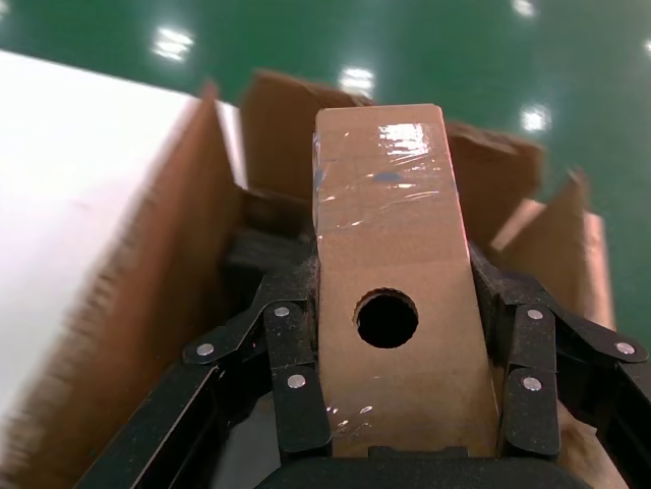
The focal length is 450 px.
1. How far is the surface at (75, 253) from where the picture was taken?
Approximately 472 millimeters
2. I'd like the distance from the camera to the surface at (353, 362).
Approximately 133 millimeters
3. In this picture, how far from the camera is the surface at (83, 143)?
Approximately 527 millimeters
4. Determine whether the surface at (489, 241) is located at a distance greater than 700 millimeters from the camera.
No
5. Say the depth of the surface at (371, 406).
Approximately 128 millimeters
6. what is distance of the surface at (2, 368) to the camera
Approximately 426 millimeters
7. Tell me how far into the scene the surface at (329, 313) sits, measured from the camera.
Approximately 140 millimeters
